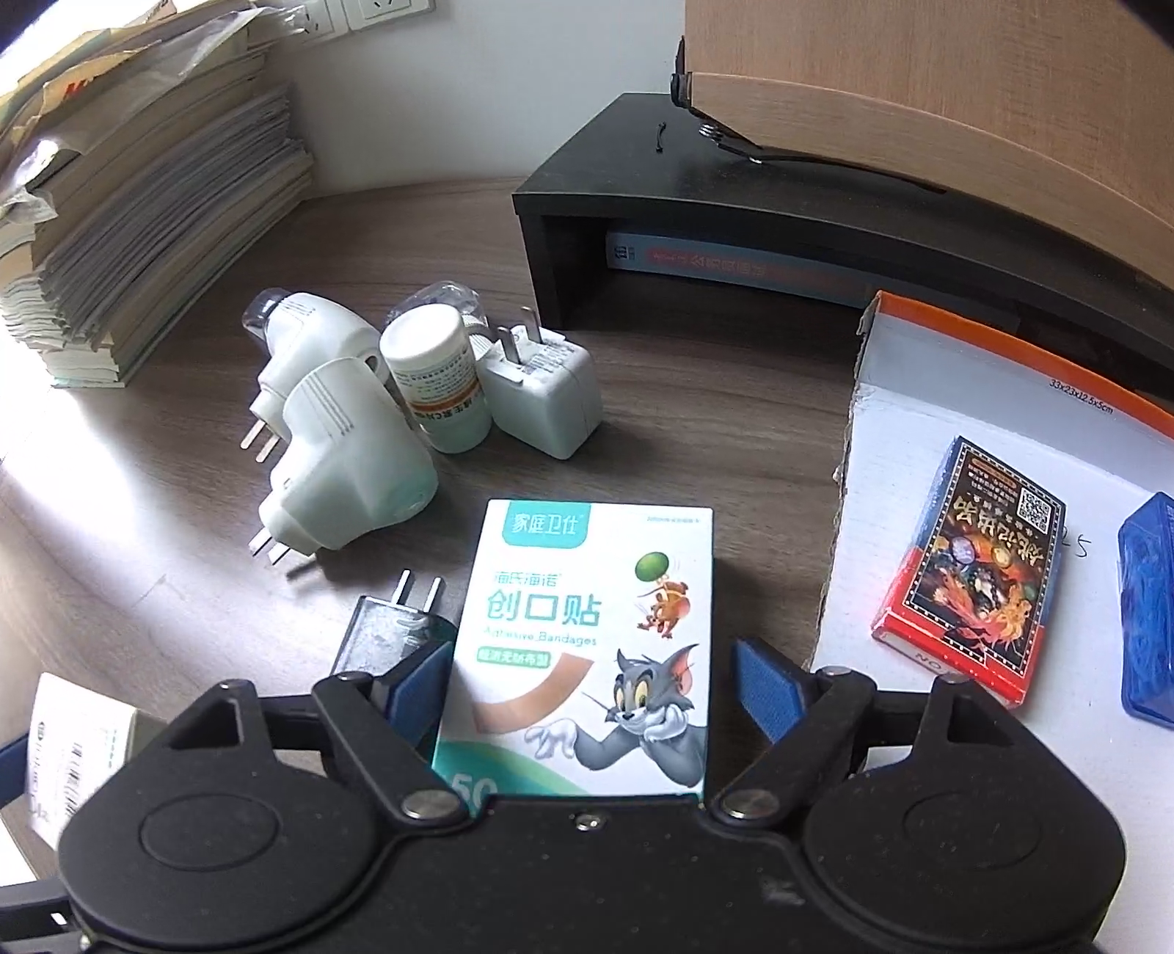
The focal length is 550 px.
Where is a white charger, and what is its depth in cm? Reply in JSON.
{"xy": [539, 396], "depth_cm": 18.4}
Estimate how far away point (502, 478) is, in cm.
21.4
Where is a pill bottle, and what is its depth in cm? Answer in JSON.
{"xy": [436, 378], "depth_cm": 18.6}
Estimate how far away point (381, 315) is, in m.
0.291
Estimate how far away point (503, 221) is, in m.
0.340
